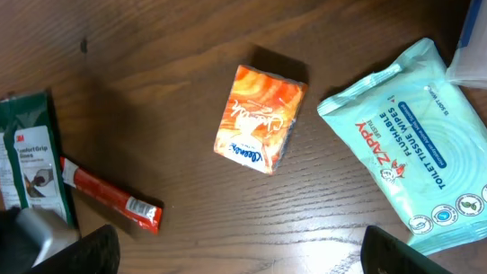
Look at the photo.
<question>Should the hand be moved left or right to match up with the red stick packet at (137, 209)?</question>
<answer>left</answer>
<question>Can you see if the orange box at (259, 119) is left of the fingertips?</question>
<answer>No.</answer>
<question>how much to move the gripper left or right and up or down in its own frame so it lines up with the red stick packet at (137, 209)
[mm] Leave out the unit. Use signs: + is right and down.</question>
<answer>-109, 121</answer>
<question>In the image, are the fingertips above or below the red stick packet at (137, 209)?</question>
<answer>Below.</answer>
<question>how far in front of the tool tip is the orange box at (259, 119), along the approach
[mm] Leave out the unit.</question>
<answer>135</answer>
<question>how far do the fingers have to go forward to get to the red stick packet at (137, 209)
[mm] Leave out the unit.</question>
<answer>183</answer>
